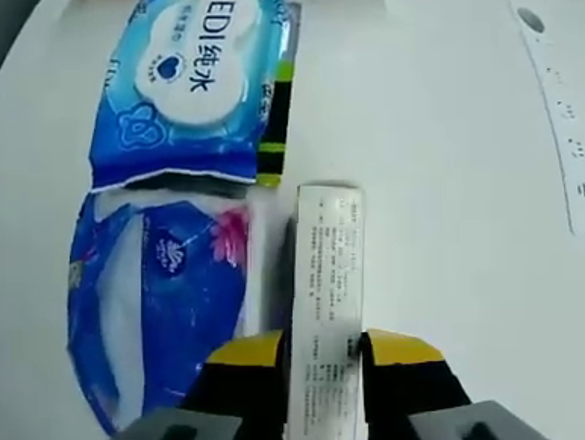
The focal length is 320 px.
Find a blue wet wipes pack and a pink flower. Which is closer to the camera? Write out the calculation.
Blue wet wipes pack: pixel (187, 99), depth ≈ 16.4 cm
Pink flower: pixel (229, 232), depth ≈ 14.3 cm
Comparison: 14.3 < 16.4
Closer: pink flower
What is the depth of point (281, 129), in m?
0.198
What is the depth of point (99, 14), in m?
0.212
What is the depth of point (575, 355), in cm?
18.4
